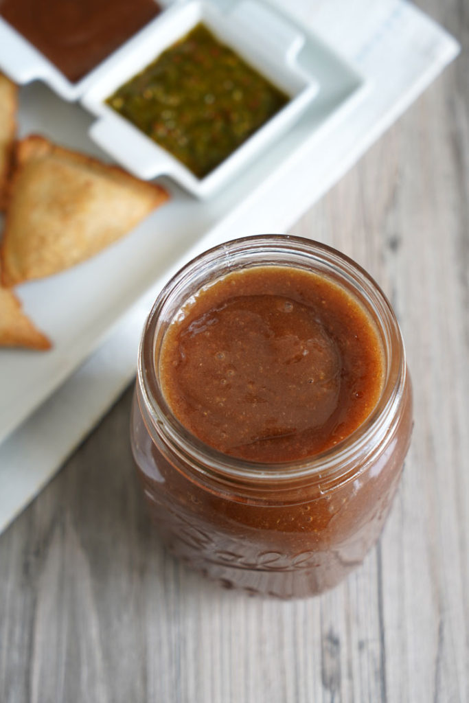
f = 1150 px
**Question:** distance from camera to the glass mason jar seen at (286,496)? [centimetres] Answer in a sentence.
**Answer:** The camera is separated from the glass mason jar seen at (286,496) by 30.5 cm.

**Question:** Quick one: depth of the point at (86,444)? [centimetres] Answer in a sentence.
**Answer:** The distance between the lens and the point at (86,444) is 41.8 cm.

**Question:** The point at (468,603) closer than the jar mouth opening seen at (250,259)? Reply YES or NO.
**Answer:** NO.

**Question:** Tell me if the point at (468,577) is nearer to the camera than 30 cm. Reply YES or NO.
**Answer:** NO.

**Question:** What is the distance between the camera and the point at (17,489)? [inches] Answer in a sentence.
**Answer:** From where the picture was taken, the point at (17,489) is about 16.0 in away.

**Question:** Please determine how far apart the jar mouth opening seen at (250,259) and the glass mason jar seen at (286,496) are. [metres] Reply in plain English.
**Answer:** Straight-line distance, the jar mouth opening seen at (250,259) to the glass mason jar seen at (286,496): 0.070 m.

